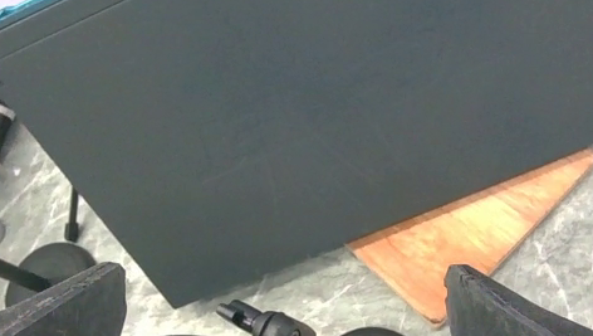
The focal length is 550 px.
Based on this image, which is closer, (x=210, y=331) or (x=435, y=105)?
(x=435, y=105)

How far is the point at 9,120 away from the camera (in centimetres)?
73.3

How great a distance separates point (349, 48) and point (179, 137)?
0.472 ft

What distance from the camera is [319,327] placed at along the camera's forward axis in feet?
1.650

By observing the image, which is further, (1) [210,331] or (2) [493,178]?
(1) [210,331]

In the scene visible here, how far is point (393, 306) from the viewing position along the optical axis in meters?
0.494

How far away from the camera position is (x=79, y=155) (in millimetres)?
414

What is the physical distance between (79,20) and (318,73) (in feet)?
0.546

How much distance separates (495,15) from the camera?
404 mm

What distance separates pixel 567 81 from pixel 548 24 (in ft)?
0.187

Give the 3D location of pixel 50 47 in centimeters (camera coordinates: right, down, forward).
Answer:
(-16.3, -8.0, 36.8)

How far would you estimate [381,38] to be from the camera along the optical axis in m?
0.401

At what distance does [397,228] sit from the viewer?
51.3cm

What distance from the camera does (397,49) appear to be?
0.407 metres

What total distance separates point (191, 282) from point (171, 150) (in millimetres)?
143

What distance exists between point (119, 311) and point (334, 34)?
29.2cm

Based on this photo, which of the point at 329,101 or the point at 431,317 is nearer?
the point at 329,101

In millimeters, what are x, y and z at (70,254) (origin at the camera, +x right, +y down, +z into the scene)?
(-251, 97, 603)

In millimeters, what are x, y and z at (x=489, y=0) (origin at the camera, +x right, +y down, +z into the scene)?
(139, -120, 397)

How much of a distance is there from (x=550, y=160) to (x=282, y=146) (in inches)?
9.71

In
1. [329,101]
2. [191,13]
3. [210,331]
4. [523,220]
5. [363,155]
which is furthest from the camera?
[210,331]

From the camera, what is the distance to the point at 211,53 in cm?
38.7

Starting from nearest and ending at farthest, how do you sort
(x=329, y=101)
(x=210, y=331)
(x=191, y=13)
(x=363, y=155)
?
1. (x=191, y=13)
2. (x=329, y=101)
3. (x=363, y=155)
4. (x=210, y=331)
